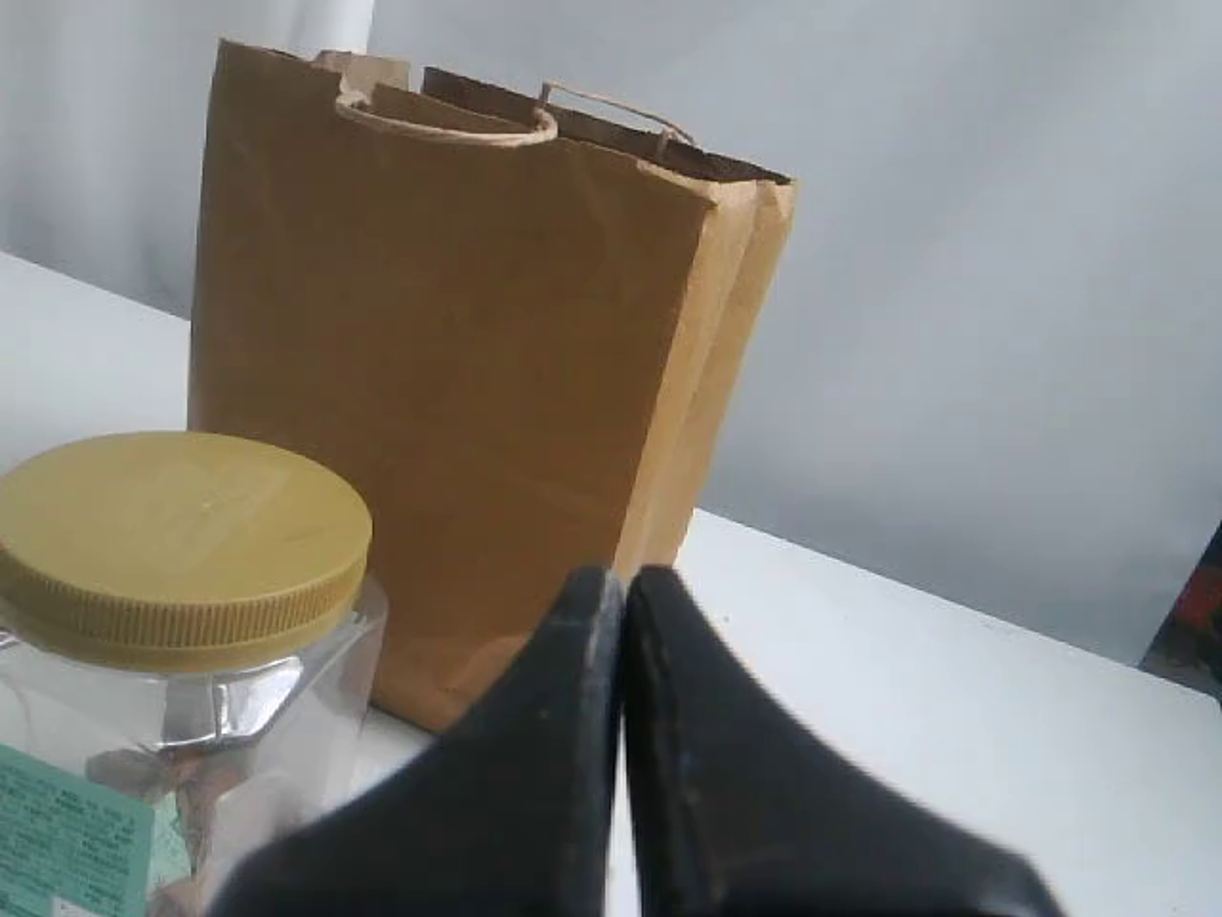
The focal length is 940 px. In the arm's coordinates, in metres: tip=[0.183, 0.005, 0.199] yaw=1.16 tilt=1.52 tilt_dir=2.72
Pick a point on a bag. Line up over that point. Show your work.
Bag: at (459, 362)
Where the gripper would land: below the image
Offset right in the image: about -0.044 m
Offset up in the image: about 0.251 m
Image right, in the arm's axes = (cos(yaw), sin(yaw)) = (cos(1.16), sin(1.16)) = (0.399, 0.917)
Image up, in the arm's axes = (-sin(yaw), cos(yaw)) = (-0.917, 0.399)
Move = offset right * image right + offset up * image up = -0.044 * (0.399, 0.917) + 0.251 * (-0.917, 0.399) = (-0.248, 0.060) m
New position = tip + move = (0.183, 0.005) + (-0.248, 0.060) = (-0.065, 0.065) m
Length of the move = sqrt((-0.248)^2 + 0.060^2) = 0.255 m
Lined up before the move (within 0.02 m)? 0.255 >= 0.02, so no
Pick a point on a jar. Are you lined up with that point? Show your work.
Jar: at (174, 631)
Where the gripper would land: below the image
Offset right in the image: about -0.084 m
Offset up in the image: about 0.086 m
Image right, in the arm's axes = (cos(yaw), sin(yaw)) = (cos(1.16), sin(1.16)) = (0.399, 0.917)
Image up, in the arm's axes = (-sin(yaw), cos(yaw)) = (-0.917, 0.399)
Move = offset right * image right + offset up * image up = -0.084 * (0.399, 0.917) + 0.086 * (-0.917, 0.399) = (-0.112, -0.043) m
New position = tip + move = (0.183, 0.005) + (-0.112, -0.043) = (0.071, -0.038) m
Length of the move = sqrt((-0.112)^2 + (-0.043)^2) = 0.120 m
Lined up (within 0.02 m)? 0.120 >= 0.02, so no
